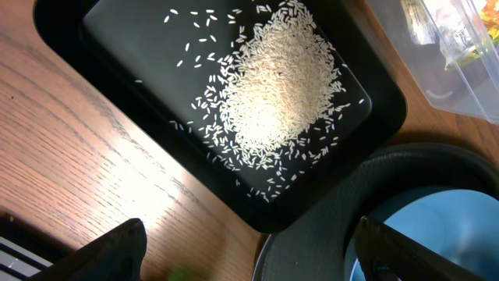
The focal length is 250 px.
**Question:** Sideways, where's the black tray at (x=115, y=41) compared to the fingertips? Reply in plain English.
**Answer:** It comes to 12.1 centimeters left.

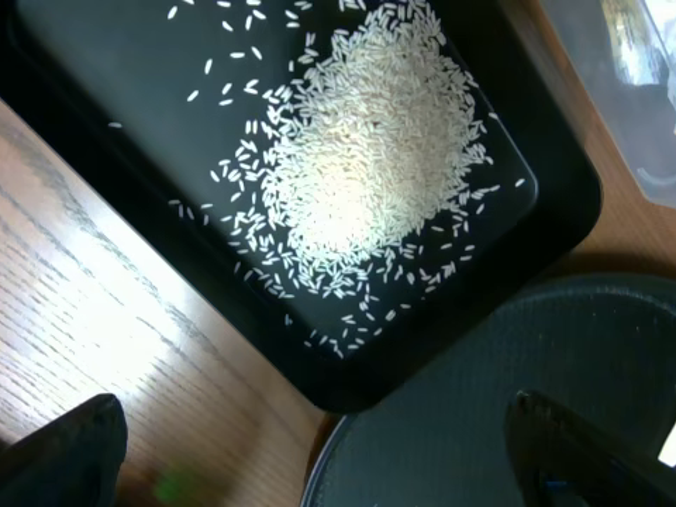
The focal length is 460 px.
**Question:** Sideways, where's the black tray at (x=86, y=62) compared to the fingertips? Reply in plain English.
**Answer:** It comes to 11.1 centimeters left.

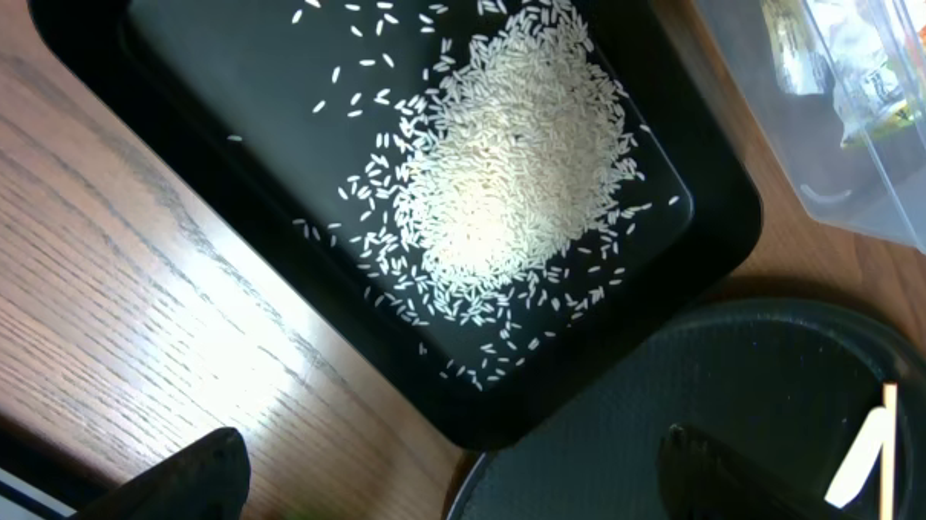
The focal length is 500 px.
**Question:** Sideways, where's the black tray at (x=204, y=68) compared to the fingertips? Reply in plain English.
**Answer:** It comes to 11.1 centimeters left.

